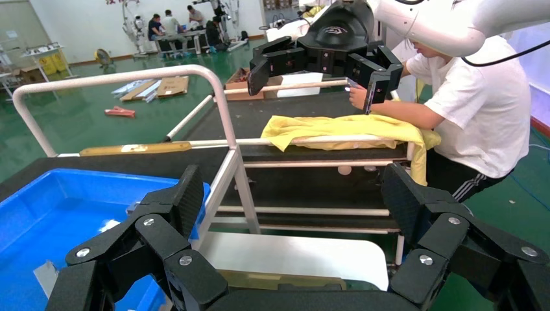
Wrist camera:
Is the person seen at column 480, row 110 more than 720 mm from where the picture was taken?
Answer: yep
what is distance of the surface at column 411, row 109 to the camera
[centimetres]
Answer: 103.8
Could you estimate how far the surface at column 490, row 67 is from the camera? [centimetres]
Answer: 86.0
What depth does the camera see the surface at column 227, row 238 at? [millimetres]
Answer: 801
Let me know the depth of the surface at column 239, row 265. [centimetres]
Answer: 72.0
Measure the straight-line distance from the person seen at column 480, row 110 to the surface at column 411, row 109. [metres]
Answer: 0.210
